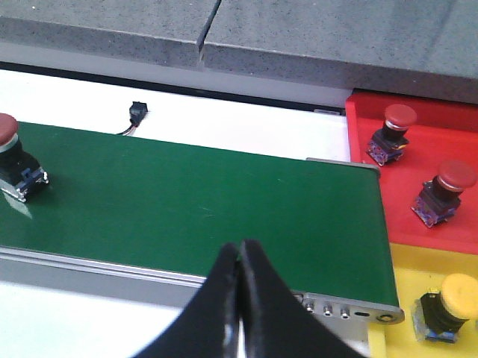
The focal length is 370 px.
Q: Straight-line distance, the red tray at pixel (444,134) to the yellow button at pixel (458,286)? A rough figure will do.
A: I get 12 inches.
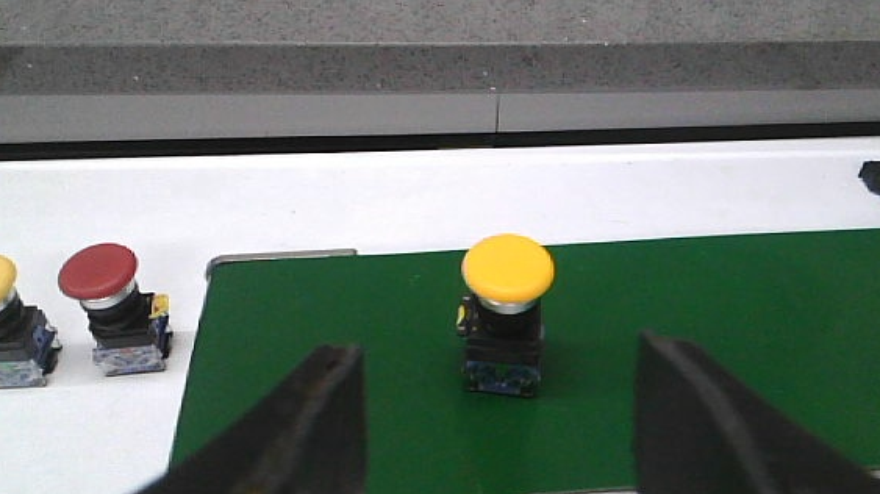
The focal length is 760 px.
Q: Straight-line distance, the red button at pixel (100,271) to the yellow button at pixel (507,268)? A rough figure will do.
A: I get 9 inches.
